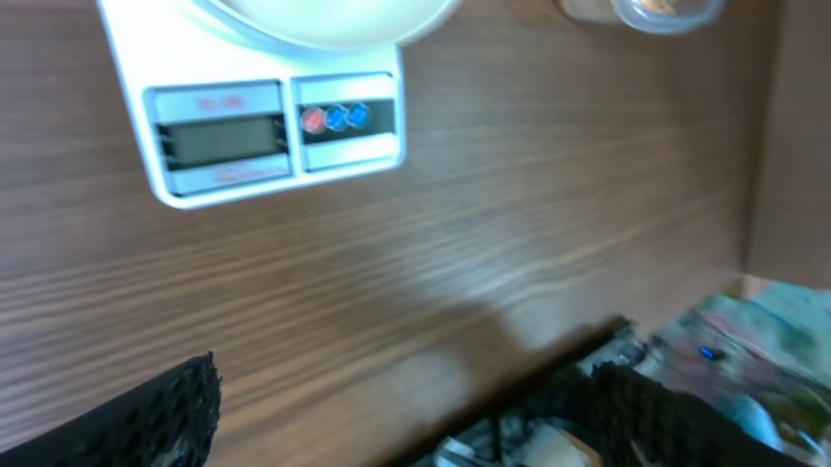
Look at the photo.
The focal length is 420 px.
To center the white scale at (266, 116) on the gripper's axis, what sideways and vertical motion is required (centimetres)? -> left: 8.3 centimetres and up: 2.9 centimetres
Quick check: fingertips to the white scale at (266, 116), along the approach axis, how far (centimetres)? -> 16.7 centimetres
